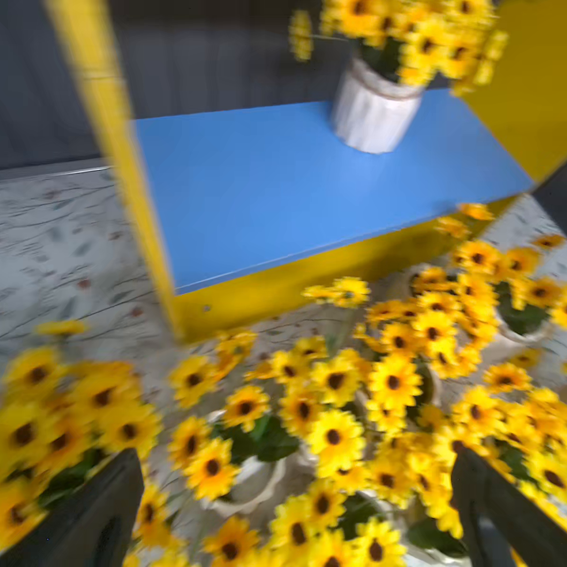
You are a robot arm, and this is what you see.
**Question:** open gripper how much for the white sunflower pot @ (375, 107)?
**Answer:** 89 millimetres

